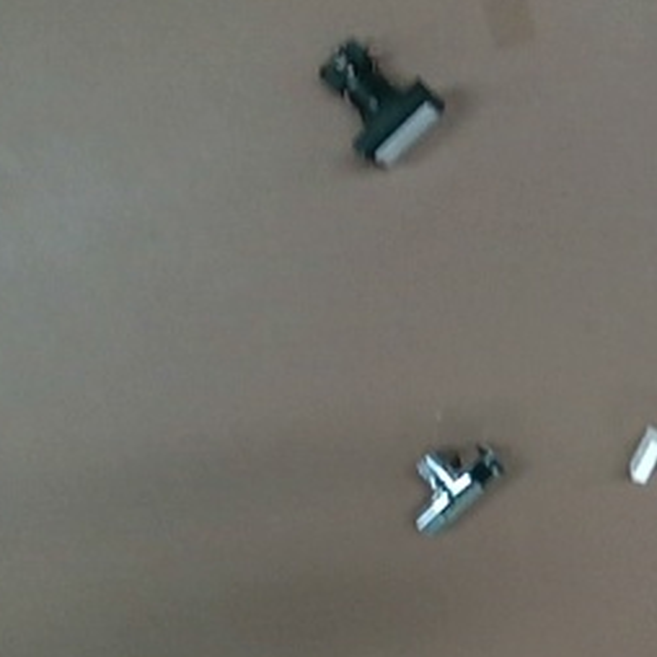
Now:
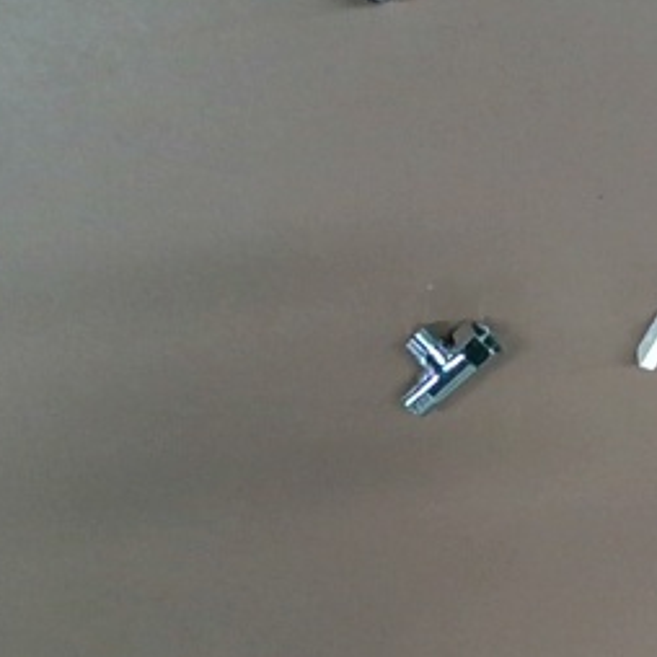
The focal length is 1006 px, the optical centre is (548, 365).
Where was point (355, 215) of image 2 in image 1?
[369, 353]
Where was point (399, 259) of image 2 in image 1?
[410, 391]
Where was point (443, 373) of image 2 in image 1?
[452, 495]
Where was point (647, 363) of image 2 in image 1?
[639, 477]
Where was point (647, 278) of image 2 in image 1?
[635, 398]
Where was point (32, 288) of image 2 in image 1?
[77, 430]
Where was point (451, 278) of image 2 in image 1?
[457, 405]
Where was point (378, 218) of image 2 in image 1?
[390, 354]
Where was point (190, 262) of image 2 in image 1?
[220, 401]
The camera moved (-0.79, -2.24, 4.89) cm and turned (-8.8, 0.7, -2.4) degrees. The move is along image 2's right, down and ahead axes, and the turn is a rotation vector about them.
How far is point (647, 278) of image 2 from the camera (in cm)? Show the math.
In image 1: (635, 398)
Lens distortion: small
Without the rotation = (635, 398) rotated by (8.8, -0.7, 2.4) degrees = (625, 246)
Parallax in y = 246 - 278 = -32 px
Pixels from centre = 246 - 365 = -119 px
Depth = (focal length * move down - pixels from centre * move ahead) / parallax = (1006 * (-2.24) - (-119) * 4.89) / (-32) = (-2253.44 - (-581.91)) / (-32) = -1671.53 / (-32) = 52.2 cm
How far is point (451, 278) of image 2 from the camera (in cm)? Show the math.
In image 1: (457, 405)
Lens distortion: small
Without the rotation = (457, 405) rotated by (8.8, -0.7, 2.4) degrees = (446, 246)
Parallax in y = 246 - 278 = -32 px
Pixels from centre = 246 - 365 = -119 px
Depth = (focal length * move down - pixels from centre * move ahead) / parallax = (1006 * (-2.24) - (-119) * 4.89) / (-32) = (-2253.44 - (-581.91)) / (-32) = -1671.53 / (-32) = 52.2 cm
